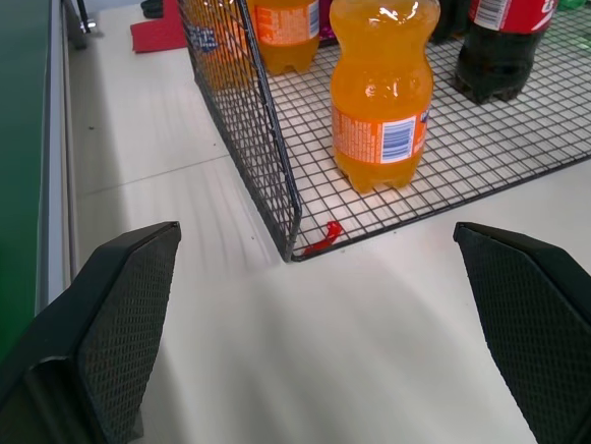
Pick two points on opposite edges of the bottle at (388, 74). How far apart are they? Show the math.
Actual size ≈ 5.8 cm
Opposite edges: (333, 74), (431, 74)
Size in the image = 431 − 333 = 98 px
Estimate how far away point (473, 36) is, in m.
0.334
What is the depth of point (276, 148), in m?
0.191
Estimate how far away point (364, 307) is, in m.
0.222
